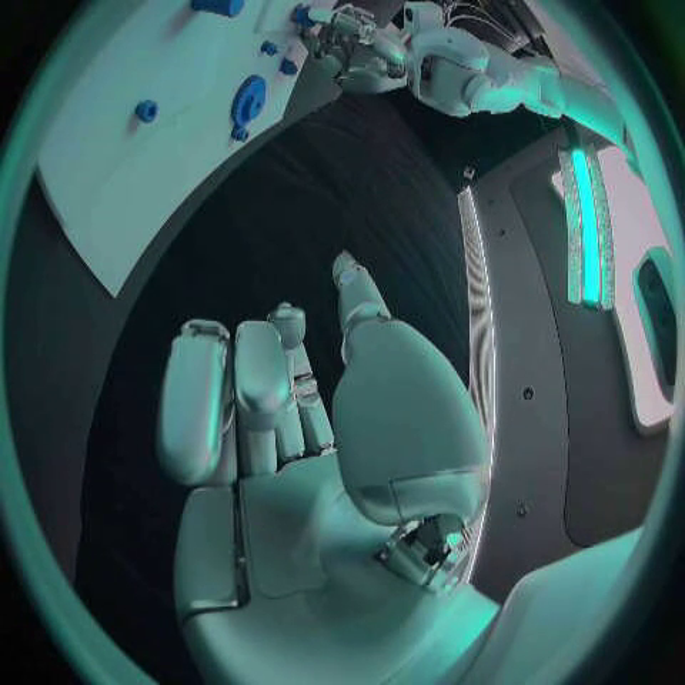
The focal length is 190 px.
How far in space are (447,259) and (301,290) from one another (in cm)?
135.4

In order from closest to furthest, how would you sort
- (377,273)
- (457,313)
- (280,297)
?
(280,297), (377,273), (457,313)

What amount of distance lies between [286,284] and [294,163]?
0.513 metres

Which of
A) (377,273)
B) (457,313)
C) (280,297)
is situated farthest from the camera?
(457,313)

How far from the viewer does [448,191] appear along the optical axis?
192.8 cm

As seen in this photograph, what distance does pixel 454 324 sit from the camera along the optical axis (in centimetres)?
128.4

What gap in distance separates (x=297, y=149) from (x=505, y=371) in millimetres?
1847

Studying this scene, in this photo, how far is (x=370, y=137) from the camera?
1137 millimetres

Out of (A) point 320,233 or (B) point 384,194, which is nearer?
(A) point 320,233

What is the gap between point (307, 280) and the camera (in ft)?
2.294

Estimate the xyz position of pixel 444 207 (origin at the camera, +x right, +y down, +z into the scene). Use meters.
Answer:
(1.143, -1.149, 1.658)

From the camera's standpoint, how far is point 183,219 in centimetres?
21.0

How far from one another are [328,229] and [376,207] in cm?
40.1

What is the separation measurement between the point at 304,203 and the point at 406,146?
5.187 ft

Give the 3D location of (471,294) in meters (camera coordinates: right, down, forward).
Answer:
(1.239, -0.351, 1.488)

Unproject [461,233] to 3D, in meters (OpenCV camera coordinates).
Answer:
(1.461, -1.024, 1.828)

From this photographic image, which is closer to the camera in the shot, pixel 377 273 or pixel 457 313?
pixel 377 273

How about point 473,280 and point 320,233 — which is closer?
point 320,233

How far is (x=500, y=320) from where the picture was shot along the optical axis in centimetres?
131.7

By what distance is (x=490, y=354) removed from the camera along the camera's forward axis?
4.231 feet

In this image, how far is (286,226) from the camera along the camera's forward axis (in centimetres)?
67.6

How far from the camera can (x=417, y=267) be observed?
1.111 metres

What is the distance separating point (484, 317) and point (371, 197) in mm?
1283
